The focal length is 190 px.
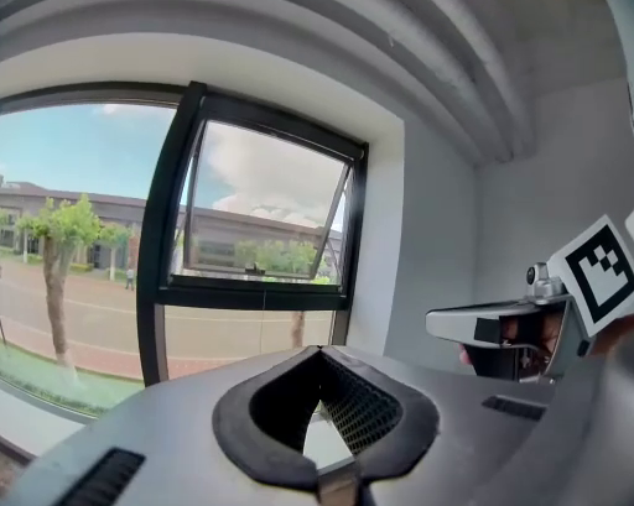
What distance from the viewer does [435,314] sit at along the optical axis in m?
0.153

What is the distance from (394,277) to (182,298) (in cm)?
84.6

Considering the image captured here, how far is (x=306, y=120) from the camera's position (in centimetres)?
82.6

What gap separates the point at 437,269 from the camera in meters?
0.874

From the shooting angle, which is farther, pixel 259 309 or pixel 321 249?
pixel 321 249

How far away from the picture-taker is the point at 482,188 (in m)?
1.192

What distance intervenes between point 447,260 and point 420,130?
0.724m

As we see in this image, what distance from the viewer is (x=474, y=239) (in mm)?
1150

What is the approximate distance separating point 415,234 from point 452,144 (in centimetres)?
83.9

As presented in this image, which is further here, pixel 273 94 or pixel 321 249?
pixel 321 249

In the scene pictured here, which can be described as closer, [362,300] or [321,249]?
[362,300]

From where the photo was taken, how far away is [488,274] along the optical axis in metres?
1.112

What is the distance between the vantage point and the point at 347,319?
0.944m

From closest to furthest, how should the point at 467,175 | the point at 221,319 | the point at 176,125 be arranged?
1. the point at 176,125
2. the point at 221,319
3. the point at 467,175

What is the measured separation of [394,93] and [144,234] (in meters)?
1.244

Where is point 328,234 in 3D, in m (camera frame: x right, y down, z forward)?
(0.073, -0.116, 1.157)

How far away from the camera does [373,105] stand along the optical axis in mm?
684

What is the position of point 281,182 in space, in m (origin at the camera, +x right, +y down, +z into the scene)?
(-0.190, -0.382, 0.967)

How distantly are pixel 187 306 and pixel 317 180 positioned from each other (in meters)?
0.906

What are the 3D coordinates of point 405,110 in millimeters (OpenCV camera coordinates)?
(441, -718, 756)

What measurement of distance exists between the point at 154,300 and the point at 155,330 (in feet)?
0.403

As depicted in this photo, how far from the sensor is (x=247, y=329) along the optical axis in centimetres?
84.6

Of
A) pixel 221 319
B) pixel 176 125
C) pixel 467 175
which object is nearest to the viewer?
pixel 176 125
